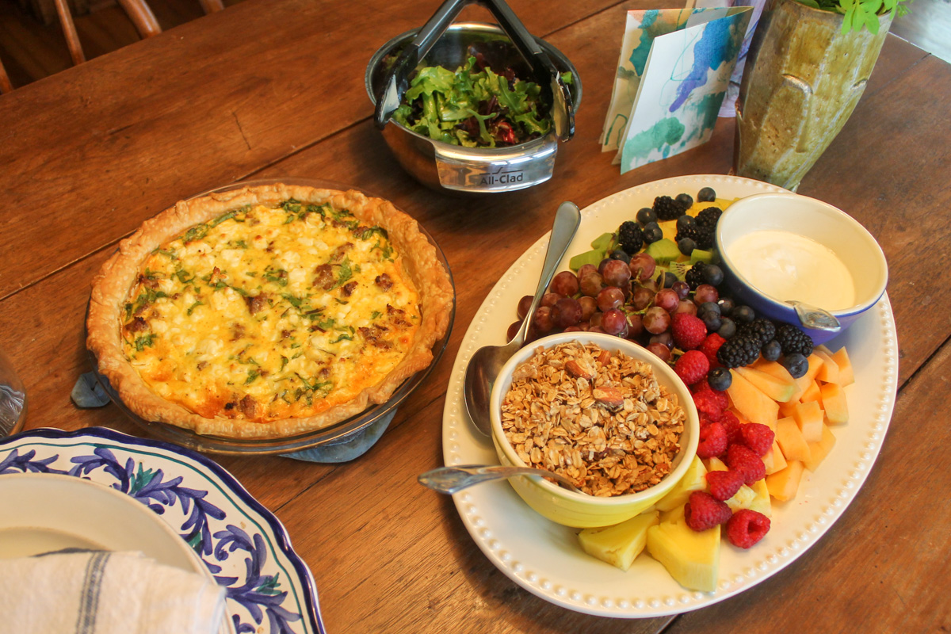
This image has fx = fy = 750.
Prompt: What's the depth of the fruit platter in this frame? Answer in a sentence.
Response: Its depth is about 514 millimetres.

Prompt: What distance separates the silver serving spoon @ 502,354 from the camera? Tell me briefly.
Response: 530 millimetres, roughly.

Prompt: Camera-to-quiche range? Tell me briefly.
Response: About 577 millimetres.

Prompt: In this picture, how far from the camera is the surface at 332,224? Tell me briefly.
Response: Estimated at 628 millimetres.

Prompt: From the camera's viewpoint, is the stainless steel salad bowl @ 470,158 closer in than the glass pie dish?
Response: No

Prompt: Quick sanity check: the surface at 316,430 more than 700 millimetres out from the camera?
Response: No

